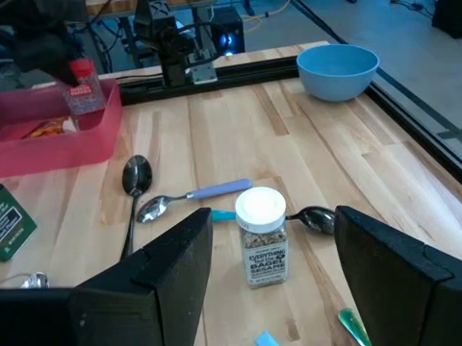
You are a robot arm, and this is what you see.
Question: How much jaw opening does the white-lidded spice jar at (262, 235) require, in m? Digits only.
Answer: 0.042

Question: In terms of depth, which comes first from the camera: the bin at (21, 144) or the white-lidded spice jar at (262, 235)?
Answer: white-lidded spice jar

